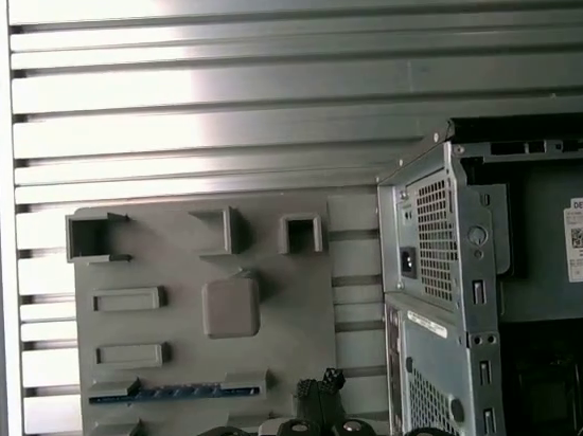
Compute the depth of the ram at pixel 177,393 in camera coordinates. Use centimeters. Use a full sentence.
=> In camera coordinates, the ram at pixel 177,393 has a depth of 33.7cm.
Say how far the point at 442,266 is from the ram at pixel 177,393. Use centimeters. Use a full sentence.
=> The vector from the point at 442,266 to the ram at pixel 177,393 has a length of 23.3cm.
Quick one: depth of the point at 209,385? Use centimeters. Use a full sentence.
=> The point at 209,385 has a depth from the camera of 34.4cm.
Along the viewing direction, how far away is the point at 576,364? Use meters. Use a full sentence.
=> Relative to the camera, the point at 576,364 sits at a depth of 0.345m.
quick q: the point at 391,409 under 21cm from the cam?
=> No
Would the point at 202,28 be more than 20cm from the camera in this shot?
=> Yes
